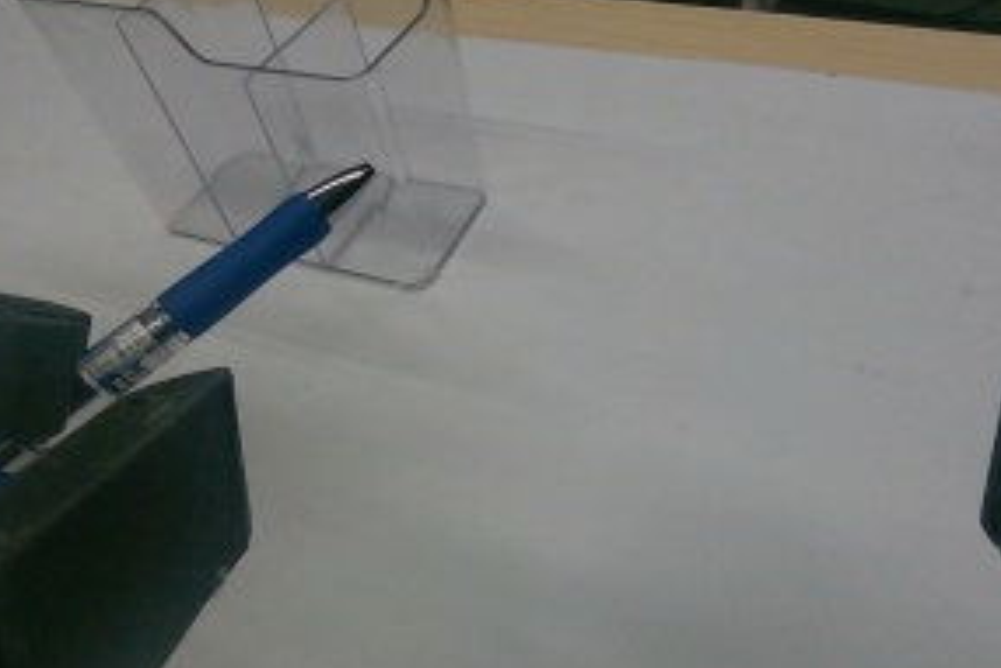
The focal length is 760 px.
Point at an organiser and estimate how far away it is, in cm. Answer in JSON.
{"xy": [215, 82], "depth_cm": 23.3}
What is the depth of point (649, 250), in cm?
27.8
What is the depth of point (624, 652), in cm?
18.7
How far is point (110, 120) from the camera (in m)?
0.268
